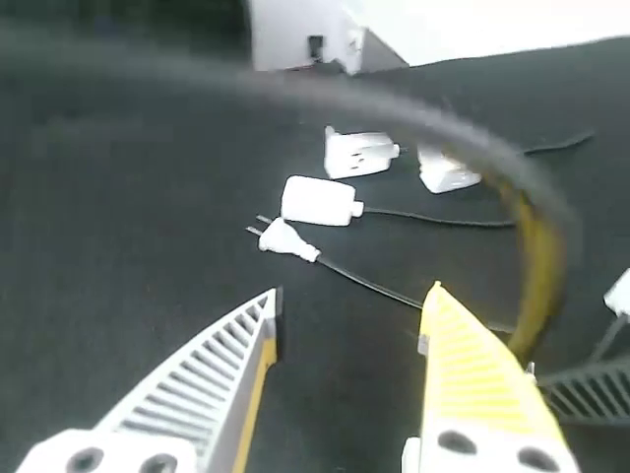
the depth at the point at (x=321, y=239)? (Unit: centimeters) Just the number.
32.9
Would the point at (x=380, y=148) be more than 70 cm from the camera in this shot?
No.
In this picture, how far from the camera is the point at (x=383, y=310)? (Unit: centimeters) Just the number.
28.3
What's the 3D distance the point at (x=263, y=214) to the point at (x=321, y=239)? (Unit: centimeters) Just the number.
5.4
